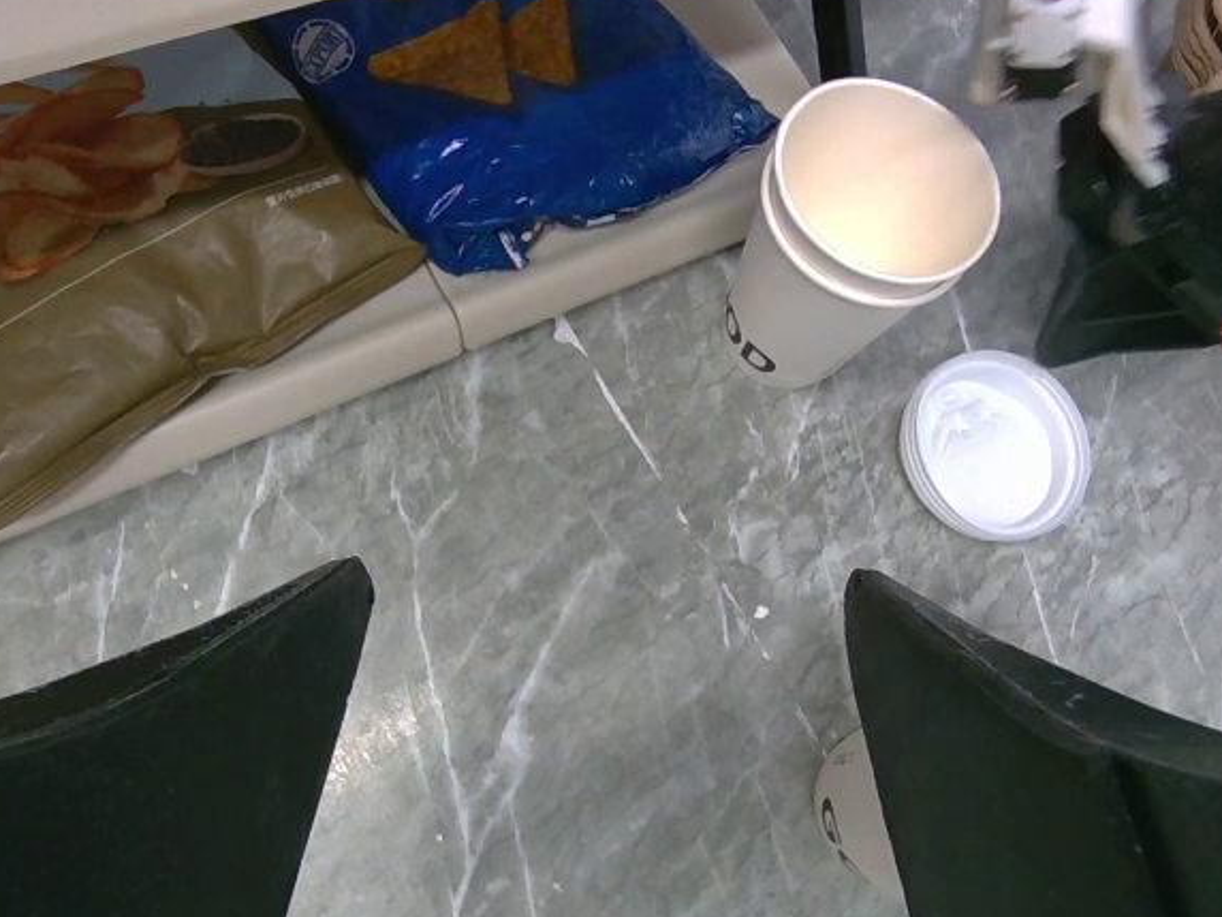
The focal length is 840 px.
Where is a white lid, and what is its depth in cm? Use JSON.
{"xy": [992, 437], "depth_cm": 40.8}
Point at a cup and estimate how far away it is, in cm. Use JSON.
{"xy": [879, 208], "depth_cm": 33.1}
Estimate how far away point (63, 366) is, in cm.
30.0
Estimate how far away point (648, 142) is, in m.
0.362
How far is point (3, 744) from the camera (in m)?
0.070
